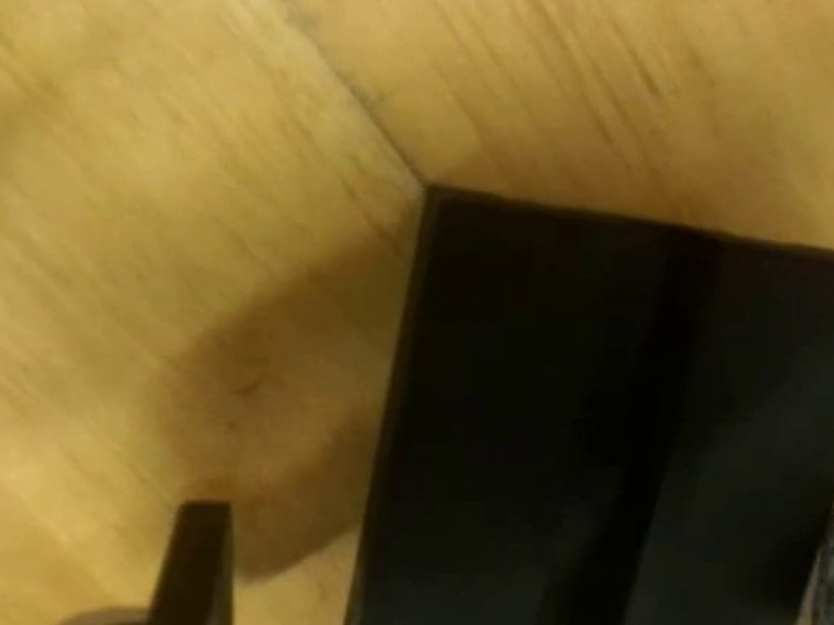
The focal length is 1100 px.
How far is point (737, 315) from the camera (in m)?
0.144
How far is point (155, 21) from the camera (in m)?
0.146
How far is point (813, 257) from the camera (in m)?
0.144
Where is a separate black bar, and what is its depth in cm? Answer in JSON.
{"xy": [633, 376], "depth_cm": 14.8}
